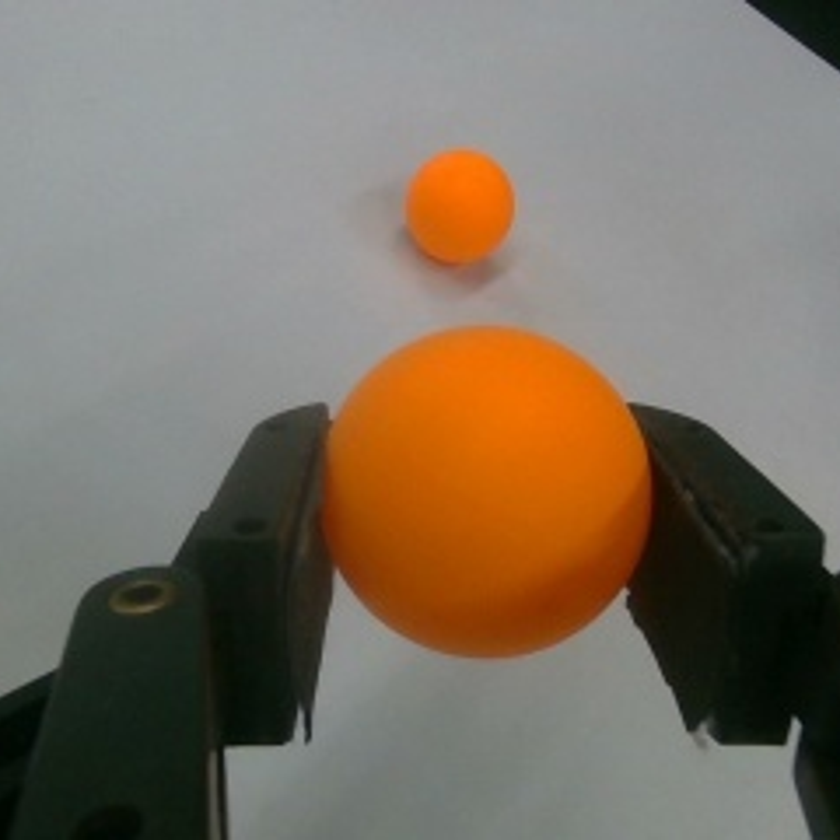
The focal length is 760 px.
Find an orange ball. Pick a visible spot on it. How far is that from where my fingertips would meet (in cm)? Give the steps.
Where the fingertips would meet: at (467, 470), depth ~ 11.4 cm
Orange ball: at (460, 201), depth ~ 26.3 cm
Forward = object depth - fingertip depth = 26.3 - 11.4 = 14.9 cm
Right of the fingertips ~ 1.0 cm
Down from the fingertips ~ -8.3 cm
Distance = sqrt(forward**2 + right**2 + down**2) = sqrt(14.9**2 + 1.0**2 + (-8.3)**2) = 17.1 cm
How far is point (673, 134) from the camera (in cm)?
38.7
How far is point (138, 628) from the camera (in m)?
0.065
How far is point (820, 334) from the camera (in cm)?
33.2
